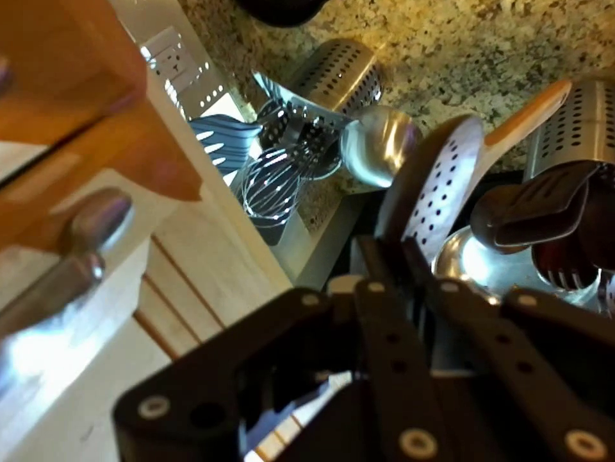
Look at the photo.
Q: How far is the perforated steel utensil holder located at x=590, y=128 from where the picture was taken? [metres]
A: 0.489 m
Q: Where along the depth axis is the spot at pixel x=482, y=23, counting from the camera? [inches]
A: 22.9 in
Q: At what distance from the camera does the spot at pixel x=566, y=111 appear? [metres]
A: 0.534 m
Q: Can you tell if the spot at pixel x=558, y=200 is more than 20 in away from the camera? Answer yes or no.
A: No
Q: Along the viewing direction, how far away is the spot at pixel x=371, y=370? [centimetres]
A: 8.7 cm
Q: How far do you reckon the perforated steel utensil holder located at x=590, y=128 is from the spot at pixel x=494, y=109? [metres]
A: 0.171 m
